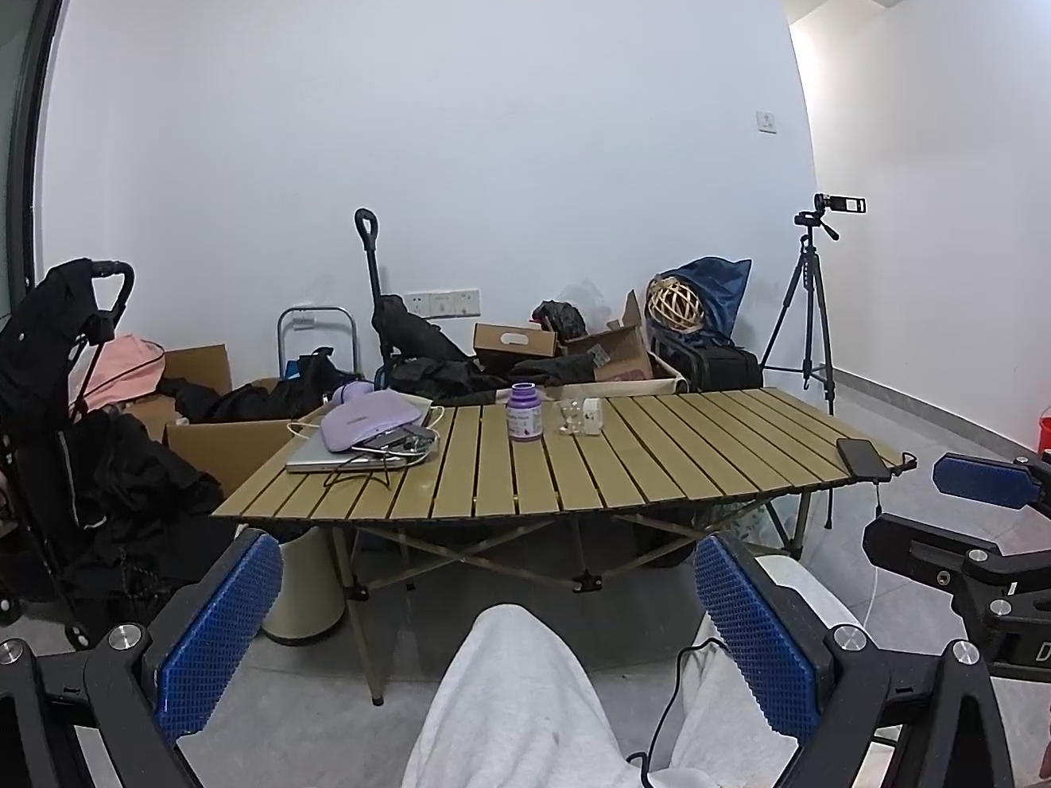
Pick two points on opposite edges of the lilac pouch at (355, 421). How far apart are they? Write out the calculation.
True size ≈ 18.0 cm
Opposite edges: (322, 435), (407, 400)
Size in the image = √((407 - 322)² + (435 - 400)²) = 92 px
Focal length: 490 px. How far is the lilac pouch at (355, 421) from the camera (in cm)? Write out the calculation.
Distance = focal length × true size / size in the image = 490 × 18.0 / 92 = 95.9 cm
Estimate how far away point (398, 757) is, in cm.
68.1
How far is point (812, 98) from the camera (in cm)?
232.5
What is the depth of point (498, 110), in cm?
138.9
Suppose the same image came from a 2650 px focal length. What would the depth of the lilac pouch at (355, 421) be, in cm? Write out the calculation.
Distance = focal length × true size / size in the image = 2650 × 18.0 / 92 = 518.5 cm
